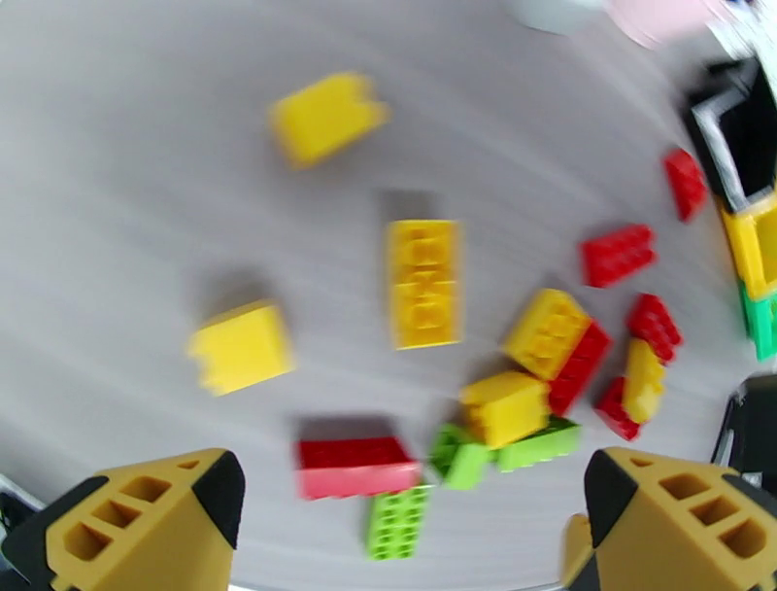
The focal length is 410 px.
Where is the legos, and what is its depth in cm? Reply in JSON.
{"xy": [423, 283], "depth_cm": 20.7}
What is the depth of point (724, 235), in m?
0.35
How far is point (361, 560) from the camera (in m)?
0.23
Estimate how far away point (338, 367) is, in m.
0.22
